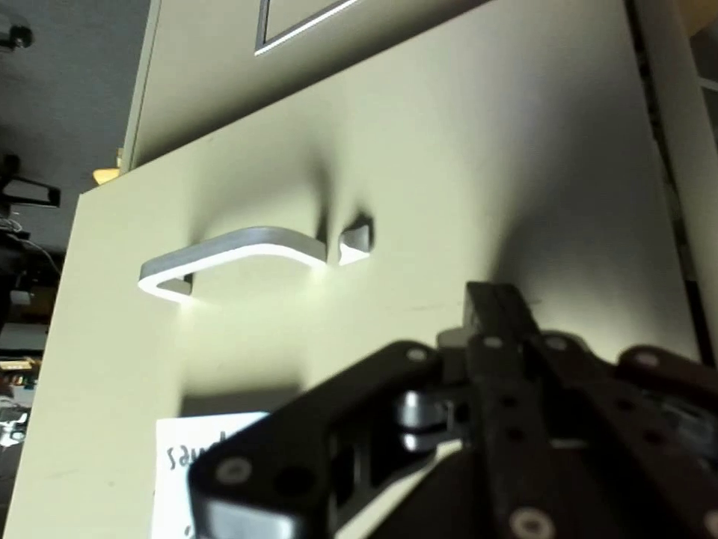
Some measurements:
(1) What is the distance between the camera and point column 384, row 385?
A. 18 cm
B. 11 cm
C. 6 cm
D. 30 cm
Solution: B. 11 cm
(2) What is the distance between the camera and point column 492, row 302?
A. 15 cm
B. 29 cm
C. 8 cm
Solution: A. 15 cm
(3) What is the distance between the camera and point column 1, row 428?
A. 54 cm
B. 404 cm
C. 206 cm
D. 105 cm
Solution: B. 404 cm
(4) What is the distance between the camera and point column 505, row 504?
A. 3 cm
B. 7 cm
Solution: B. 7 cm
(5) What is the distance between the camera and point column 437, row 380?
A. 8 cm
B. 12 cm
C. 4 cm
D. 6 cm
Solution: B. 12 cm
(6) What is the distance between the camera and point column 488, row 490?
A. 11 cm
B. 5 cm
C. 4 cm
D. 7 cm
Solution: D. 7 cm
(7) Depth of point column 511, row 355 from the viewer?
A. 8 cm
B. 12 cm
Solution: B. 12 cm
